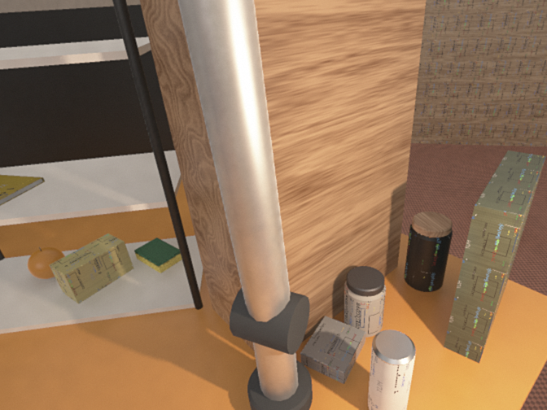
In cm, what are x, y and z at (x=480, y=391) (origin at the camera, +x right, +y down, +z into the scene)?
(30.4, 27.4, 51.2)

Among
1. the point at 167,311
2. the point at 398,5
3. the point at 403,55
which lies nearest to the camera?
the point at 398,5

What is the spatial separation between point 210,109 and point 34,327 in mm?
659

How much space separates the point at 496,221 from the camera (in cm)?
44.0

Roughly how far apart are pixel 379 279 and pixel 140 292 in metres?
0.49

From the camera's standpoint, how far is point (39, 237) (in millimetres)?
1010

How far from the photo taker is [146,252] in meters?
0.84

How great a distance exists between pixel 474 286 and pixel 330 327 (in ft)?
0.78

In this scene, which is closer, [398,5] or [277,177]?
[277,177]

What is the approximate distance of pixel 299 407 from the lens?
48.9 centimetres

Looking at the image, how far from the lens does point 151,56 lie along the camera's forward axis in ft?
4.20

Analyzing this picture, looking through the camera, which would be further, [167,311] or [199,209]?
[167,311]

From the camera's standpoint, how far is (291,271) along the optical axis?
534 millimetres

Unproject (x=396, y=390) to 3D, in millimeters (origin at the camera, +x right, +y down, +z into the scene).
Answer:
(155, 235, 446)

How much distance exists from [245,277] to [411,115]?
1.339 feet

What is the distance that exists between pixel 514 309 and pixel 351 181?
0.40 m

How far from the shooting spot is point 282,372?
0.47 m

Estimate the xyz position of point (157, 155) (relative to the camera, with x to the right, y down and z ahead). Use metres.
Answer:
(-0.175, -0.074, 0.556)

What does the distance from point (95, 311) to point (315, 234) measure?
47.7 cm

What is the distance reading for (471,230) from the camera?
1.528 ft

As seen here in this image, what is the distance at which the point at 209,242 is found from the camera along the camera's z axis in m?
0.59

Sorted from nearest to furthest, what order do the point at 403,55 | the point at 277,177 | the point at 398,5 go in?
1. the point at 277,177
2. the point at 398,5
3. the point at 403,55
